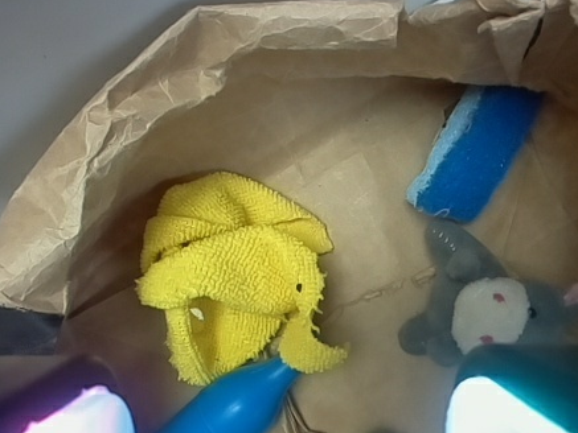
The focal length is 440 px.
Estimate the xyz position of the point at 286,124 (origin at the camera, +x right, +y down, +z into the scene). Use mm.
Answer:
(-1, -43, 204)

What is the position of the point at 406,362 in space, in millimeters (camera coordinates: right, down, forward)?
(55, 68, 201)

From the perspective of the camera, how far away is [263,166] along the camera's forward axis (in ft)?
0.695

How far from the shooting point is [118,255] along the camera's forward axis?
0.212 meters

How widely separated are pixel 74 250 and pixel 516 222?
0.185m

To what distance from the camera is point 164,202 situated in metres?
0.188

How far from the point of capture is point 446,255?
0.180 m

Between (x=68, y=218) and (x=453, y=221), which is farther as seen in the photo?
(x=453, y=221)

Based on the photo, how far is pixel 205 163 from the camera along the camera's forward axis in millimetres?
201

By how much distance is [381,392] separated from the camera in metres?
0.201

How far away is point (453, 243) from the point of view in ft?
0.591

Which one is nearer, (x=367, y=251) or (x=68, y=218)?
(x=68, y=218)

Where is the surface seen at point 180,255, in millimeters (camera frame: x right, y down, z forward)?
(-41, 15, 165)

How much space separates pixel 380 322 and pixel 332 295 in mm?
26

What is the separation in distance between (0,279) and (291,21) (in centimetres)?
10.9

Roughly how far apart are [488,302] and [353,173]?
0.283ft

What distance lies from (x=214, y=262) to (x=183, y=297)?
0.018 metres

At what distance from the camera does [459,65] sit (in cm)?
14.4

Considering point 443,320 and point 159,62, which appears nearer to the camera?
point 159,62

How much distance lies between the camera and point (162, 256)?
17.5 cm

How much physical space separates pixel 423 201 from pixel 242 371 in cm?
10.6
